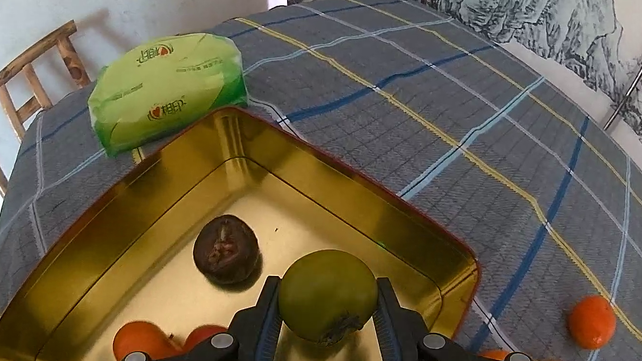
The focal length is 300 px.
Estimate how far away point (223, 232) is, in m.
0.150
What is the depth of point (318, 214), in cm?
18.7
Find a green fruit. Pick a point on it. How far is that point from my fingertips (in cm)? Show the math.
Where the fingertips would meet: at (327, 288), depth ≈ 12.9 cm
Green fruit: at (327, 293), depth ≈ 9.9 cm
Ahead = object depth - fingertip depth = 9.9 - 12.9 = -3.0 cm
Right of the fingertips ≈ 0.0 cm
Down from the fingertips ≈ -0.7 cm
Total distance = √(ahead² + right² + down²) = √((-3.0)² + 0.0² + (-0.7)²) = 3.1 cm
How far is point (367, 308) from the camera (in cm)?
10.1
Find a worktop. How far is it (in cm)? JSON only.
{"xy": [469, 113], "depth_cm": 26.7}
